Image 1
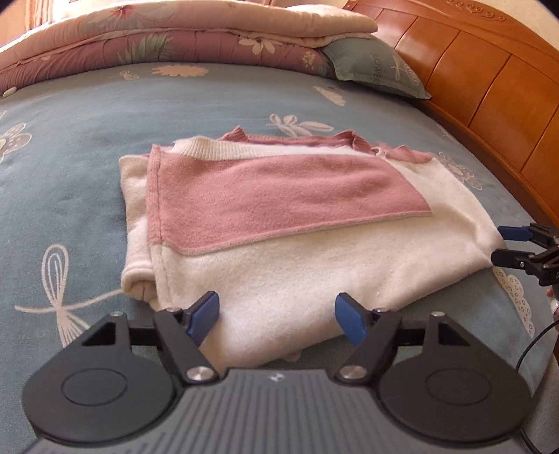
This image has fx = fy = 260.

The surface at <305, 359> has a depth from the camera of 151 mm.
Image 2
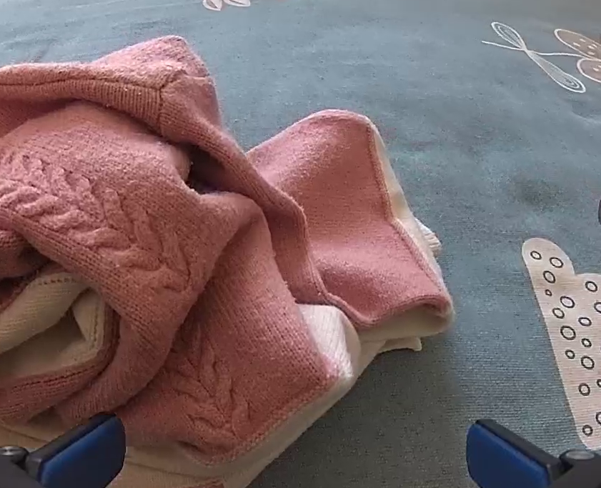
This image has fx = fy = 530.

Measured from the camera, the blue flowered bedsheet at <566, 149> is 361 mm away.
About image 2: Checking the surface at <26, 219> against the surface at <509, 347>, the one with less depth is the surface at <26, 219>.
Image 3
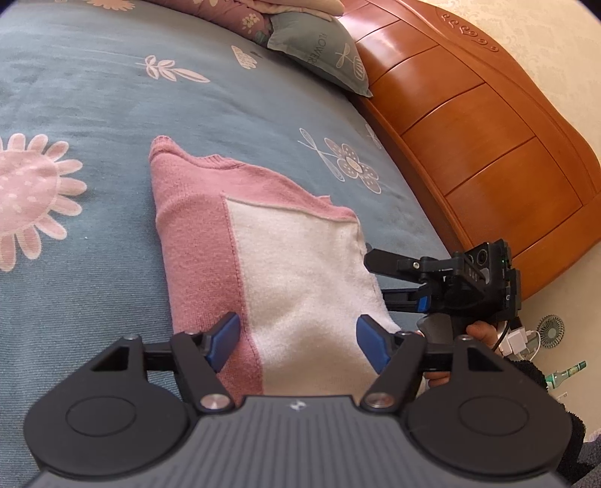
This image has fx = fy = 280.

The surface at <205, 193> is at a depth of 182 mm.
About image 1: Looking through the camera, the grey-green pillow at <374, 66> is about 716 mm away.
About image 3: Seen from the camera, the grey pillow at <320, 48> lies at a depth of 681 mm.
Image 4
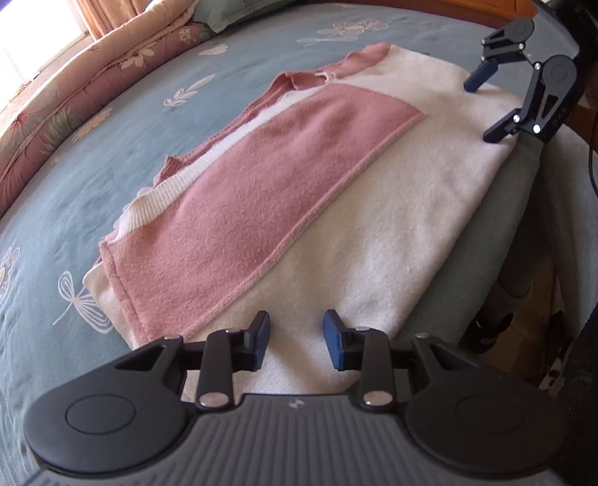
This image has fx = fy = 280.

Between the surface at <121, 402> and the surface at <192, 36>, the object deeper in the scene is the surface at <192, 36>.
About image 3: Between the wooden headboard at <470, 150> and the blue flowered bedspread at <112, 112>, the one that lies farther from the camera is the wooden headboard.
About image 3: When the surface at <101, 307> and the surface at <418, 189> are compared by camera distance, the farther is the surface at <418, 189>.
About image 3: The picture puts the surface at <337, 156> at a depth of 522 mm.
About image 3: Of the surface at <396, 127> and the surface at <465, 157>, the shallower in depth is the surface at <465, 157>.
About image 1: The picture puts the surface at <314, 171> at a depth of 275 mm.
